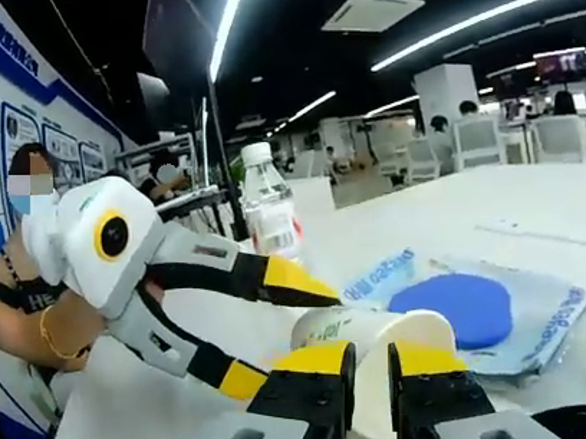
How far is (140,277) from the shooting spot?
17.8 centimetres

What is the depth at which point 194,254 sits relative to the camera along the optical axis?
199 millimetres

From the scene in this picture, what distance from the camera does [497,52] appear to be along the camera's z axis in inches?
151.47

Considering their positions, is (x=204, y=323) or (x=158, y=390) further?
(x=204, y=323)

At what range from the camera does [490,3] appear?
266.4 centimetres

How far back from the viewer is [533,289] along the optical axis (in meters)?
0.17

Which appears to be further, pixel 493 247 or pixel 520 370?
pixel 493 247

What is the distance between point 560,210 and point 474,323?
34.2 centimetres

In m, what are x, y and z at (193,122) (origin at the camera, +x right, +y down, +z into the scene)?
(-0.607, -0.546, 1.663)

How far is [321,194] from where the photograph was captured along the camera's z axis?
2.24m

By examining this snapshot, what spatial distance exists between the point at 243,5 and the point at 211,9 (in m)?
0.37

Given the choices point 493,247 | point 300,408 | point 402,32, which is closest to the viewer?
point 300,408

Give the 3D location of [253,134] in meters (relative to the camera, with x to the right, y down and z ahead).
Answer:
(-0.764, -1.534, 5.421)

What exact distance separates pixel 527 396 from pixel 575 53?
3423 millimetres

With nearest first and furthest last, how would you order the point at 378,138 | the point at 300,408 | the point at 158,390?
the point at 300,408 < the point at 158,390 < the point at 378,138

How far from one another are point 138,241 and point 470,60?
19.525ft

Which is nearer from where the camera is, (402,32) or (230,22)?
(230,22)

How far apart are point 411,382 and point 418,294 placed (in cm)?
18.1

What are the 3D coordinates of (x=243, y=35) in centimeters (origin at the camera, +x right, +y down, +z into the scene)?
(-77.3, -233.3, 340.9)

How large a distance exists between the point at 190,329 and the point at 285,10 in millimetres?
3687

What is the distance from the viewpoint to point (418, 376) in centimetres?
7.6

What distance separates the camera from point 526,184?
54.7 centimetres

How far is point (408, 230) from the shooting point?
490 mm
